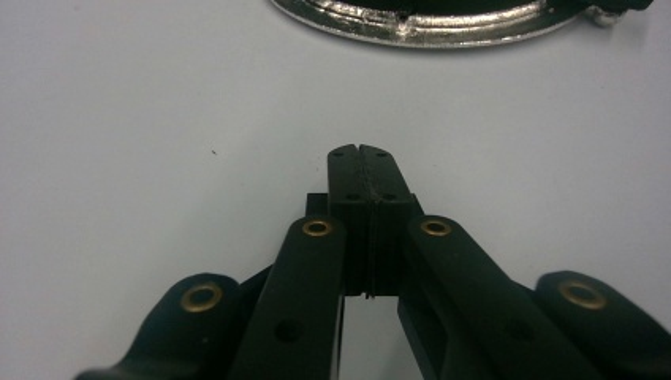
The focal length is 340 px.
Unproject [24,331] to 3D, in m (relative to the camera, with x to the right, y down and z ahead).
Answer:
(-0.105, 0.048, 0.115)

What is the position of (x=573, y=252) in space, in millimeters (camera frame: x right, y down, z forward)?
(79, 21, 113)

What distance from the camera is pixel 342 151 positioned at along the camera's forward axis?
0.359 ft

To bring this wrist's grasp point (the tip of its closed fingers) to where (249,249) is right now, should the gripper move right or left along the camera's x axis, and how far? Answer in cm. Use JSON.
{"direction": "left", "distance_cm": 3.6}

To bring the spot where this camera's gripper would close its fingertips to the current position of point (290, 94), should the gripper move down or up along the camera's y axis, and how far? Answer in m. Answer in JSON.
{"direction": "up", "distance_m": 0.039}

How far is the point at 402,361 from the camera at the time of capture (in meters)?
0.103

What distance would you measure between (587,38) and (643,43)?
0.022 m

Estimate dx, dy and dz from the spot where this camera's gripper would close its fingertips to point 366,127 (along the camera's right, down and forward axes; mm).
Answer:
(8, -21, 36)

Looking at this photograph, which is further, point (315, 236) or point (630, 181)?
point (630, 181)

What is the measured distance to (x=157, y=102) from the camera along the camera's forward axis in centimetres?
15.9

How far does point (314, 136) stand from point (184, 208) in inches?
2.30

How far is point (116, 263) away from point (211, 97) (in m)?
0.080

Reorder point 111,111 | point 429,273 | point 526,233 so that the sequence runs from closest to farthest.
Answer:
point 429,273
point 526,233
point 111,111

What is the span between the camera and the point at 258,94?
0.156 meters

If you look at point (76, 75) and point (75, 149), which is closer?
point (75, 149)

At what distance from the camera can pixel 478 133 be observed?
5.41 inches

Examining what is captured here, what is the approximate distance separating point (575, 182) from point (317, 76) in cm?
11.3

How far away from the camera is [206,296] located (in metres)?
0.061

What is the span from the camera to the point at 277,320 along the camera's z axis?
0.175 feet

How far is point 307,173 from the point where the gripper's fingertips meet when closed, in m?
0.032

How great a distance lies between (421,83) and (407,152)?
38 millimetres

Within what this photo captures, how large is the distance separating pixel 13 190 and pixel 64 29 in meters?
0.103

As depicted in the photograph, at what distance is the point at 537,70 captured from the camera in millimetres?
150

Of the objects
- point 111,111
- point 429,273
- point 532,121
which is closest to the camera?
point 429,273

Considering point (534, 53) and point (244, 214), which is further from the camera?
point (534, 53)

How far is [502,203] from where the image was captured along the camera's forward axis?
0.123m

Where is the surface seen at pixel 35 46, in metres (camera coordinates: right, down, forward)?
(-0.162, -0.078, 0.185)
